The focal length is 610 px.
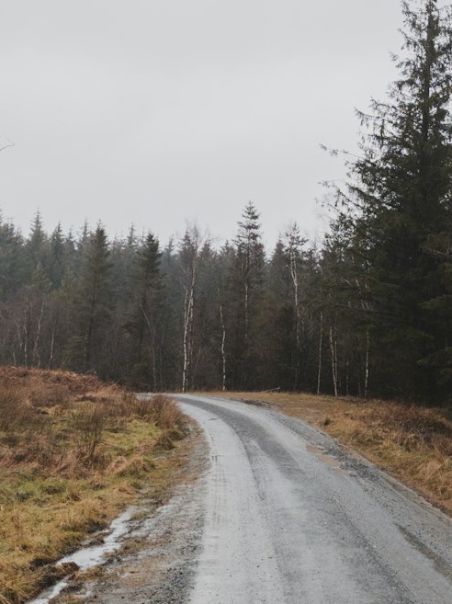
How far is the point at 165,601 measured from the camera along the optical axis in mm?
6147

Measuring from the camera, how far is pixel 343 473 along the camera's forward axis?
12199 mm

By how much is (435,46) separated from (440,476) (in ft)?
51.4

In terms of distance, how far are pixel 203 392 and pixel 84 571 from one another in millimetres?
30187

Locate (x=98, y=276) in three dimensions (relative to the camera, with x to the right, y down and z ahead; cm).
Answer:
(-1065, -242, 5414)

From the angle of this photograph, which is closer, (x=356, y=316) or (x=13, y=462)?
(x=13, y=462)

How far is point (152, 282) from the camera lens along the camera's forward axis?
52.8 metres

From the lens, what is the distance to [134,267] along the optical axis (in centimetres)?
7907

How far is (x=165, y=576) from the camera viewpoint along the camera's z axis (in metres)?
6.85

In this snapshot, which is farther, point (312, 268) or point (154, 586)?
point (312, 268)

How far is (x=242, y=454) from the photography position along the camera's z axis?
14.2 m

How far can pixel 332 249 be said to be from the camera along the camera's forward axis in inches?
1178

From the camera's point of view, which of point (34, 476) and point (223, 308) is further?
point (223, 308)

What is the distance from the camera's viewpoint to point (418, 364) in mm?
20787

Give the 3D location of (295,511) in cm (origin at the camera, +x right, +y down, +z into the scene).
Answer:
(107, 308, 933)

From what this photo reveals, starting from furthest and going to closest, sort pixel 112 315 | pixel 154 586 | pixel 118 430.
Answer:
1. pixel 112 315
2. pixel 118 430
3. pixel 154 586

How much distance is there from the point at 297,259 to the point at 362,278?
76.0ft

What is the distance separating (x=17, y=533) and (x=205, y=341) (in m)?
43.0

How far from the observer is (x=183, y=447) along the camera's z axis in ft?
51.4

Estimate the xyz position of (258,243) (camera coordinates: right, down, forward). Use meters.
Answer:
(2.76, -4.89, 49.46)

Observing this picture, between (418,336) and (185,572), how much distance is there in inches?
581

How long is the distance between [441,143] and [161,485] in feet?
50.1

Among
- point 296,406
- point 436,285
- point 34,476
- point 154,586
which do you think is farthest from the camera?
point 296,406
